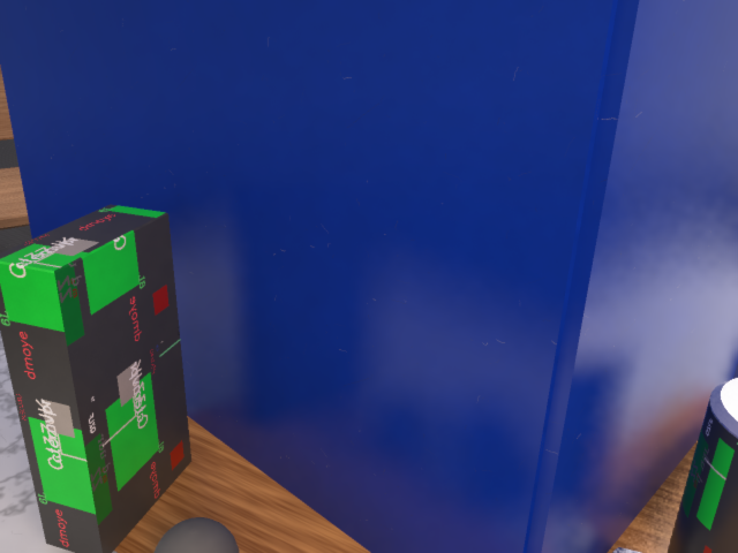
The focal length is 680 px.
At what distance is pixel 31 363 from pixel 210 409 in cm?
15.5

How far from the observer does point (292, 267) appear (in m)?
0.354

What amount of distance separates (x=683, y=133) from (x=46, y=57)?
42.3 centimetres

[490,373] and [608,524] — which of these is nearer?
[490,373]

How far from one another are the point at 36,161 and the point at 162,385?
0.263 metres

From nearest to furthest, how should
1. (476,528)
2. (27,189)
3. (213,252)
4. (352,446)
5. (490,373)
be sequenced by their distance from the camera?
(490,373) < (476,528) < (352,446) < (213,252) < (27,189)

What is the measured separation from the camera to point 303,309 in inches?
14.05

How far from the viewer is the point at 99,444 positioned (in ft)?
1.134

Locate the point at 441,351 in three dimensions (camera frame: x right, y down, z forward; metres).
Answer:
(0.031, 0.033, 0.297)

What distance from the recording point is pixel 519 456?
28.3 cm

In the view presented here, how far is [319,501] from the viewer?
399 mm

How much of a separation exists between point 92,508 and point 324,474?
123 millimetres

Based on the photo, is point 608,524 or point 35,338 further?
point 608,524

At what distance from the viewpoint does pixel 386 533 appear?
1.188 feet

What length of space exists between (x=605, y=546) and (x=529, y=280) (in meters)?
0.204

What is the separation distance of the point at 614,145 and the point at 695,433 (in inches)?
12.68

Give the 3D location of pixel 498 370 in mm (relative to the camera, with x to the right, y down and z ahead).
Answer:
(53, 38, 278)

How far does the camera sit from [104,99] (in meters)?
0.441

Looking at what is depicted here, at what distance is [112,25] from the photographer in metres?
0.409

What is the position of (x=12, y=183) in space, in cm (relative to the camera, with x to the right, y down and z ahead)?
(-88.5, -23.0, 168.7)

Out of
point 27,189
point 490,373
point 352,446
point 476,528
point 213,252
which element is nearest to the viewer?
point 490,373

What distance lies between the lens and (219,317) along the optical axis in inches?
16.46

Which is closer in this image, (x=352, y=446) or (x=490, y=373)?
(x=490, y=373)
